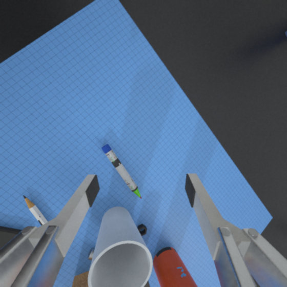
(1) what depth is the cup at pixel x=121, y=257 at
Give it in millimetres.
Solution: Approximately 192 mm.
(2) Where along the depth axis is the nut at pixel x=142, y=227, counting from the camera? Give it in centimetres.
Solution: I'd estimate 24.0 cm.
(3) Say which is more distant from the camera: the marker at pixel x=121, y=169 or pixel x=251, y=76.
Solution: Pixel x=251, y=76 is farther.
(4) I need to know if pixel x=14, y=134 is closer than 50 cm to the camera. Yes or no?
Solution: yes
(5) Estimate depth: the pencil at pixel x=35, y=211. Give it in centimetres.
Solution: The camera is 19.4 cm from the pencil at pixel x=35, y=211.
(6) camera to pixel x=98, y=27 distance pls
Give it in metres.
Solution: 0.209 m from the camera.
